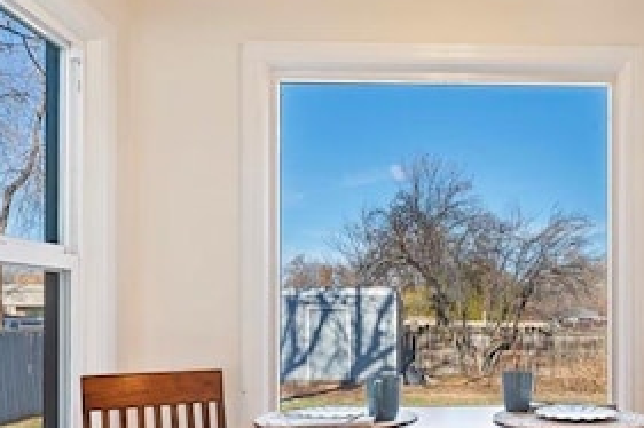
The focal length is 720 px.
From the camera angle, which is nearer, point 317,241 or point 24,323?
point 24,323

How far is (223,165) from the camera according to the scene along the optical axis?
8.31ft

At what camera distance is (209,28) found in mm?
2596

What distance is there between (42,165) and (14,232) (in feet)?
0.84

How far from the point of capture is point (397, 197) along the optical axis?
8.48 ft

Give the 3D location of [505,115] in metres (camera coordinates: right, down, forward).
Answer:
(0.66, -0.35, 2.55)

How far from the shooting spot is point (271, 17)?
2.57 metres

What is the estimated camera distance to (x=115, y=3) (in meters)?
2.54

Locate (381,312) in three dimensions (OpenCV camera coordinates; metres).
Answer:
(0.22, 0.35, 2.54)

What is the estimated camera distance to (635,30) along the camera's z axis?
93.8 inches

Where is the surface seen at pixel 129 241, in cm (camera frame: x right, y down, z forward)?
(-61, 10, 251)

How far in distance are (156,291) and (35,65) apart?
29.5 inches

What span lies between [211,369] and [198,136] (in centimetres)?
78

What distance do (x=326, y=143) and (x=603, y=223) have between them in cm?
102

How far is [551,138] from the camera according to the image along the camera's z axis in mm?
2522

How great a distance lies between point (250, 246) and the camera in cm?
248

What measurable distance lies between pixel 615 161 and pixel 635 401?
840 millimetres

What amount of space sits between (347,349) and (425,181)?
2.15 ft

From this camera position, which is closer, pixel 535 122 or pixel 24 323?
pixel 24 323

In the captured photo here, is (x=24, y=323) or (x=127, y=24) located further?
(x=127, y=24)

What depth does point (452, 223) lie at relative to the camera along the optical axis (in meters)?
2.54
